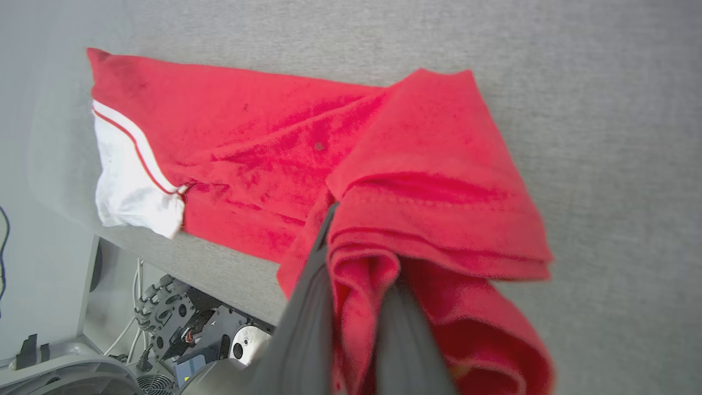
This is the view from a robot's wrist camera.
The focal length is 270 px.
pixel of the garment: [247, 137]
true distance the surface at [201, 163] to the surface at [486, 25]: 22 cm.
